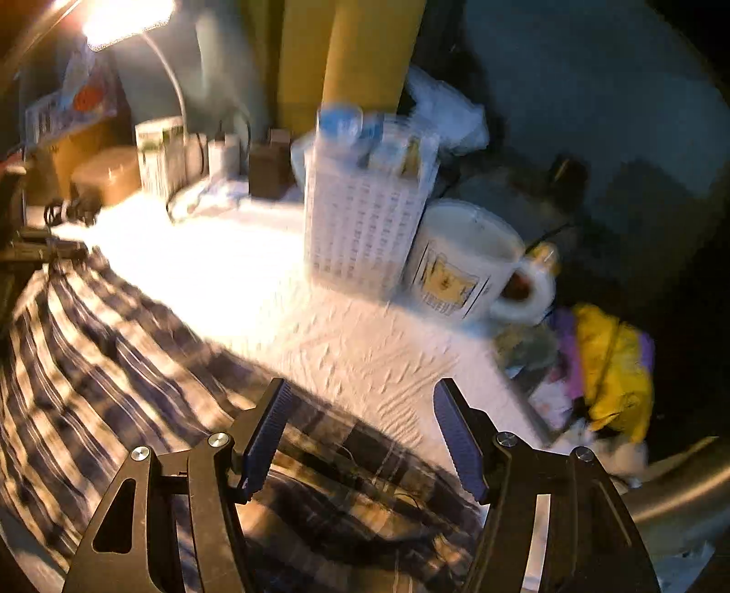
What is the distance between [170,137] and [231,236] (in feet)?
0.58

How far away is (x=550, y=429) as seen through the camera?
0.612ft

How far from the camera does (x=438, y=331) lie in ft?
0.81

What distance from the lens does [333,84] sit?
19.8 centimetres

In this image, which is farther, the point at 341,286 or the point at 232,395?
the point at 341,286

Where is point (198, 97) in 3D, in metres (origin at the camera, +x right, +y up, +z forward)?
(-0.207, 0.268, 0.228)

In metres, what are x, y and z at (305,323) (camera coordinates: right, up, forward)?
(-0.048, -0.010, 0.229)

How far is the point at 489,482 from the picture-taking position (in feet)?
0.20

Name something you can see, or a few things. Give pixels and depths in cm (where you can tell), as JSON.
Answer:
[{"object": "plaid pants", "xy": [113, 365]}, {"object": "white lattice basket", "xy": [365, 215], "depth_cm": 20.4}]

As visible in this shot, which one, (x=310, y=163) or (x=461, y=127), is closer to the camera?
(x=310, y=163)

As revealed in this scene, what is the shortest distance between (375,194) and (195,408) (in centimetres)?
19.5

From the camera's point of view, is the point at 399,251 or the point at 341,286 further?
the point at 341,286

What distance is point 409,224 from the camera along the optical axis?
20.3cm

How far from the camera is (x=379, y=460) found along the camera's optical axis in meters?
0.17

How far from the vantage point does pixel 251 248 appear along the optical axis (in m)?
0.28

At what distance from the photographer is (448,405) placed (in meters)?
0.10

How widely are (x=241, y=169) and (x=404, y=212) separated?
0.24m

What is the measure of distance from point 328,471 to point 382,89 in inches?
12.27
